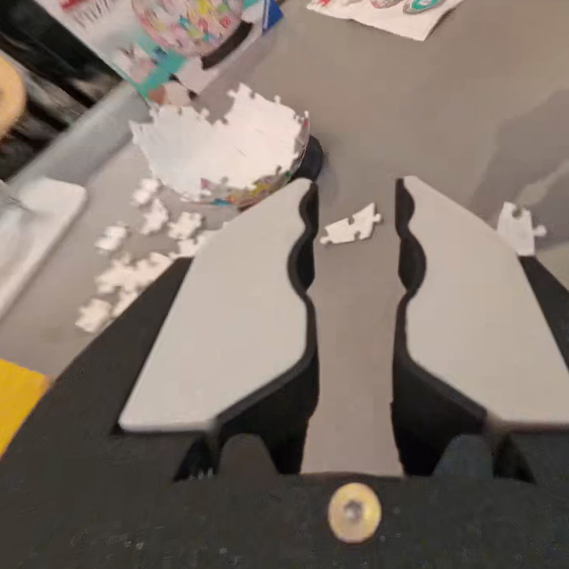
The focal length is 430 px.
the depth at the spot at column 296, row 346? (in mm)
77
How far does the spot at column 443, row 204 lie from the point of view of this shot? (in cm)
10.4
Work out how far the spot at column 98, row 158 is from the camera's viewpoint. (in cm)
58.4
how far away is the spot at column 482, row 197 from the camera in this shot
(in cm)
24.6
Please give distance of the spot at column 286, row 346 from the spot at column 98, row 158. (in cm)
58.5
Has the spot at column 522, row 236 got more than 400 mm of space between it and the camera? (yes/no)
no
